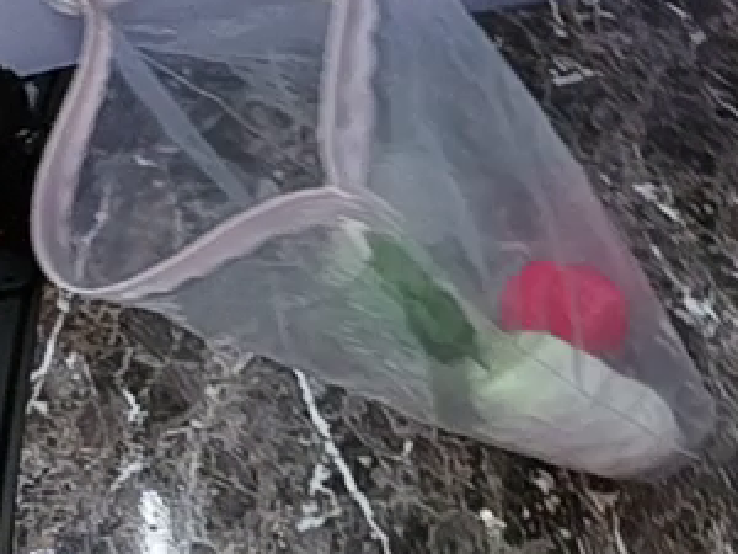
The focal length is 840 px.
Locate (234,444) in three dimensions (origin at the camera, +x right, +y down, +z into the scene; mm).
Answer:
(-84, 103, 512)

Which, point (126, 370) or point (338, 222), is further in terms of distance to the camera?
point (126, 370)

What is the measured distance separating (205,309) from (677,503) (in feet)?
1.09

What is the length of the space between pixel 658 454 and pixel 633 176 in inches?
10.32

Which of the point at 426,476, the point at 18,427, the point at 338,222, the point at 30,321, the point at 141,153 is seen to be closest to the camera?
the point at 338,222

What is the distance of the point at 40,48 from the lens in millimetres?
823

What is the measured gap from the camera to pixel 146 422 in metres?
0.53

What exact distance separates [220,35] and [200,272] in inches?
4.69

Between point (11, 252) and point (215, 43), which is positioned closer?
point (215, 43)

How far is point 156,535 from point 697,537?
0.31 m

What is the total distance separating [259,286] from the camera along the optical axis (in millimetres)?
209

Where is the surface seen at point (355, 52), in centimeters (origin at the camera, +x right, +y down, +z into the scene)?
(-0.4, -5.5, 20.2)

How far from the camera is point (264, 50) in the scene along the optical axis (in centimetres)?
28.5

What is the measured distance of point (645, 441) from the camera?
0.40m

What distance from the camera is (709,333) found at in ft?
1.67

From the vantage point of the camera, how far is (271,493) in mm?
486

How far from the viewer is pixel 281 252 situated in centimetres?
19.6

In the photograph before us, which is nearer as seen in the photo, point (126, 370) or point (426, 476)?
point (426, 476)

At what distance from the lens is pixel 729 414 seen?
468 millimetres

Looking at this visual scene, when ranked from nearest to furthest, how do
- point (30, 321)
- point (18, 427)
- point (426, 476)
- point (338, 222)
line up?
point (338, 222) → point (426, 476) → point (18, 427) → point (30, 321)

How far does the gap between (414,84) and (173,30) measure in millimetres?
113

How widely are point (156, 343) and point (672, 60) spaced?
49.6 centimetres

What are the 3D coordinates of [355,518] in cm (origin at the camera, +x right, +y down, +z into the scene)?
(-0.9, 13.7, 46.8)
